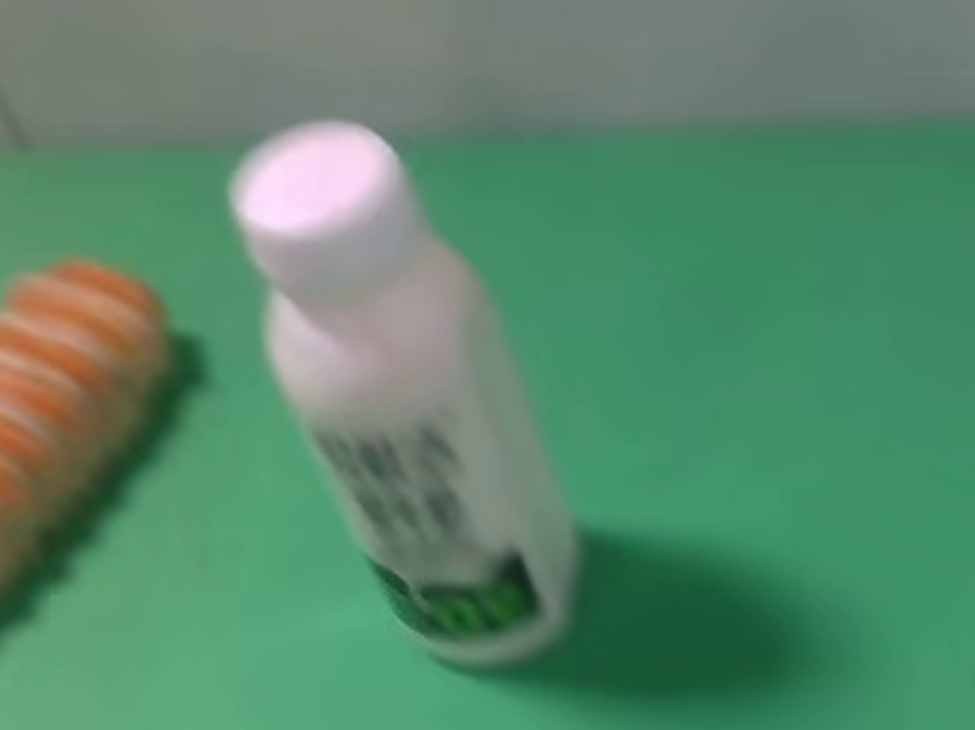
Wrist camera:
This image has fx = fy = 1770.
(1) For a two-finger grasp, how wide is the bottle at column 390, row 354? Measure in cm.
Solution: Around 5.4 cm, I'd say.
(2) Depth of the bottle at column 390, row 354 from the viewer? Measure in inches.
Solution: Somewhere near 16.1 in.
